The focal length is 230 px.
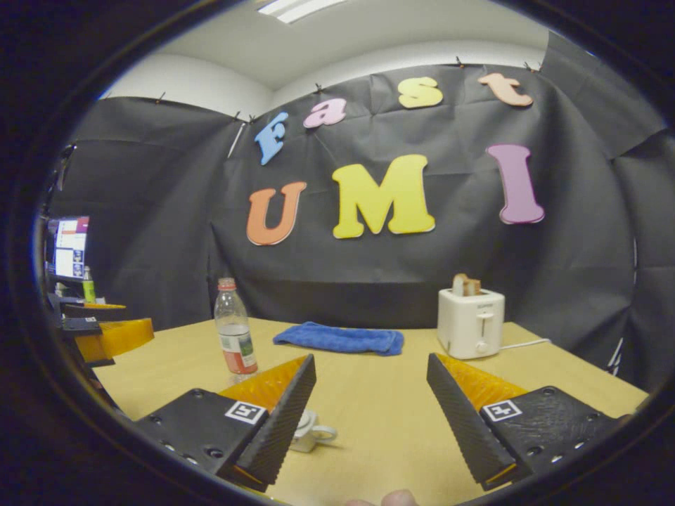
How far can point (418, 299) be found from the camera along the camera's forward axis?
2.121 ft

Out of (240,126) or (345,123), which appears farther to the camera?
(240,126)

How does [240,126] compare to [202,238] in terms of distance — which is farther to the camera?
[240,126]

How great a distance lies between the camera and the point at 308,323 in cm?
72.4

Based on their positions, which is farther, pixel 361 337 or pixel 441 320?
pixel 361 337

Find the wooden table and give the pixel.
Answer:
(552, 365)

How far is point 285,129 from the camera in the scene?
106.7 cm

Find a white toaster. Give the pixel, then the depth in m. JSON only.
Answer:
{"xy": [471, 322], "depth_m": 0.376}

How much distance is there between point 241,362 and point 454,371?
1.169ft

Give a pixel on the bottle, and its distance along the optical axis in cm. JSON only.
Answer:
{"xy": [235, 337], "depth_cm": 32.6}

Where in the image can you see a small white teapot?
(309,430)

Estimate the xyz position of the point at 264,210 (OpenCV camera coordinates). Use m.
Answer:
(-0.351, -0.226, 1.002)

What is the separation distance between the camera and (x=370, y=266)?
2.383ft

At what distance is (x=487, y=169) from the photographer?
0.534 m

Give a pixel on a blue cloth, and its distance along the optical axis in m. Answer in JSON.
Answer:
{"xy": [340, 339], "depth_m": 0.579}

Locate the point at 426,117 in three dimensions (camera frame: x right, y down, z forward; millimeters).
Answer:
(324, -621, 681)

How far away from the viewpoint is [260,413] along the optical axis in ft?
0.211

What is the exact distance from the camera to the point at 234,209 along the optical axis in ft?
3.600

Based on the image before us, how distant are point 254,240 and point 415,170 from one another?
0.763 m

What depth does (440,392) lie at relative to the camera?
0.322ft

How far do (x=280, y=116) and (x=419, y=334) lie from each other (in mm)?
1495

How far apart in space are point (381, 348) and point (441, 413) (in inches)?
11.04
